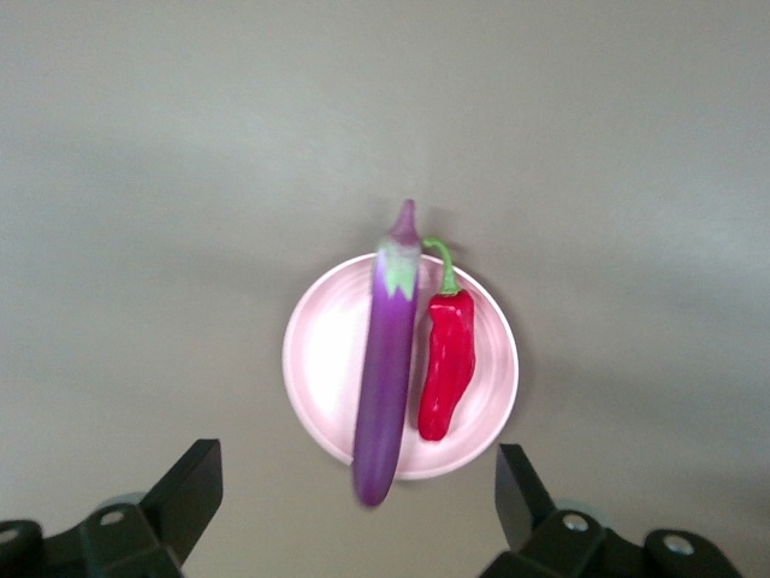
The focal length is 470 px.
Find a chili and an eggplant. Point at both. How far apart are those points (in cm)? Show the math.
Chili: at (448, 363), depth ≈ 36.8 cm
Eggplant: at (391, 375), depth ≈ 36.1 cm
Difference in the image plane ≈ 4.5 cm
Depth difference = 36.8 - 36.1 = 0.7 cm
Total distance = √(difference in the image plane² + depth difference²) = √(4.5² + 0.7²) = 4.6 cm
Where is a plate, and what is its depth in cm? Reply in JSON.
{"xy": [326, 363], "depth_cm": 42.0}
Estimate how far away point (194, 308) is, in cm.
44.6
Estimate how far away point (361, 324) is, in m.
0.409
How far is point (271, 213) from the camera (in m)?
0.416
